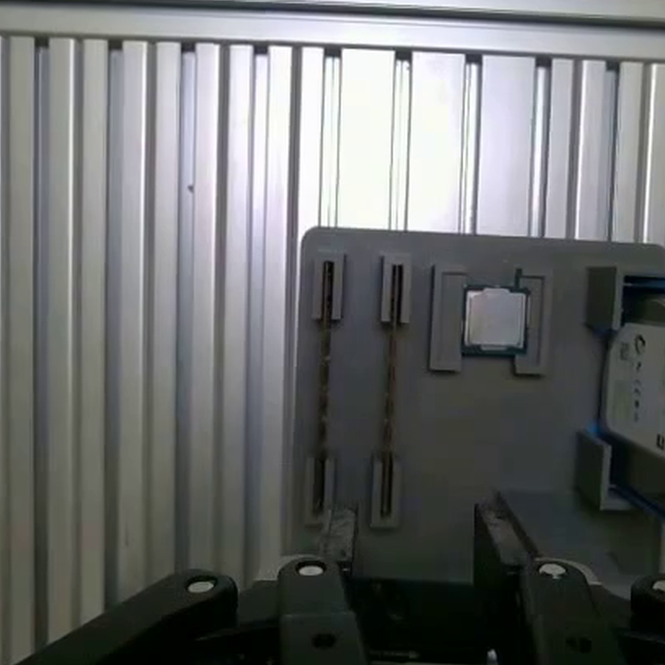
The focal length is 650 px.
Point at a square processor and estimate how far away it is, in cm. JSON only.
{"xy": [494, 310], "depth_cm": 34.7}
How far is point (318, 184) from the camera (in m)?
0.359
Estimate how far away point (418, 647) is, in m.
0.294
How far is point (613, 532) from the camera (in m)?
0.370
